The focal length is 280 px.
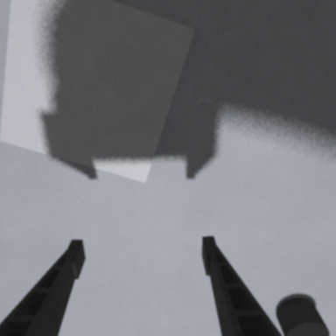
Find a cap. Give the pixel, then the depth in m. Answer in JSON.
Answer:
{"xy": [300, 319], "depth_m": 0.225}

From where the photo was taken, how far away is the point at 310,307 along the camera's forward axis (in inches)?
9.19

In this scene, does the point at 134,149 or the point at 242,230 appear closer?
the point at 134,149

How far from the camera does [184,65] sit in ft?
0.549

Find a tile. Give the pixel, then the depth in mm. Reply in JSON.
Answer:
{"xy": [90, 81], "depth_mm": 168}

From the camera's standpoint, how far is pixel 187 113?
179mm

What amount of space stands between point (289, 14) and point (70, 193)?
179 millimetres

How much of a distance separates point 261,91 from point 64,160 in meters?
0.137

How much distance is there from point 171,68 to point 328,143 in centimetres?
11.4

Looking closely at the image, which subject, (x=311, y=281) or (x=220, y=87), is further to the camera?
(x=311, y=281)

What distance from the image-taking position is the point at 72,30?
0.513ft

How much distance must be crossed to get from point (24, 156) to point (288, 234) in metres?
0.202

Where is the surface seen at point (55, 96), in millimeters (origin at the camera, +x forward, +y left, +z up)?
(171, 70, 44)

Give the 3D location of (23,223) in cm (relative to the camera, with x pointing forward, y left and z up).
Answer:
(21.2, 11.1, -4.3)

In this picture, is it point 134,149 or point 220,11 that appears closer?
point 220,11

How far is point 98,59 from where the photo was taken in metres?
0.163

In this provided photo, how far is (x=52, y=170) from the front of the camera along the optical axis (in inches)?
7.66

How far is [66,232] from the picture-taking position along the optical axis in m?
0.215

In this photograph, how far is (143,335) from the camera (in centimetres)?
26.2
